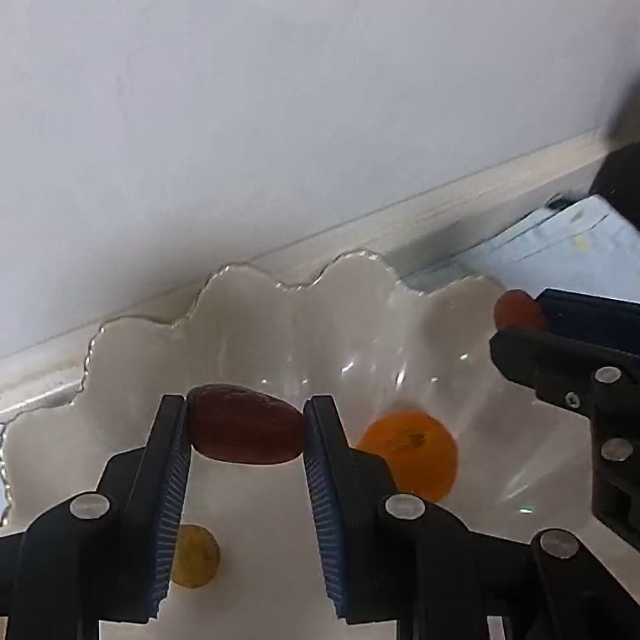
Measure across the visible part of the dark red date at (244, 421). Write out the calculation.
Real size ≈ 1.8 cm
Edge pixels: (240, 463), (249, 389)
Size in the image = √((249 - 240)² + (463 - 389)²) = 75 px
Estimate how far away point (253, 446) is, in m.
0.11
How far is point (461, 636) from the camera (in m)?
0.05
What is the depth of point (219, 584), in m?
0.20
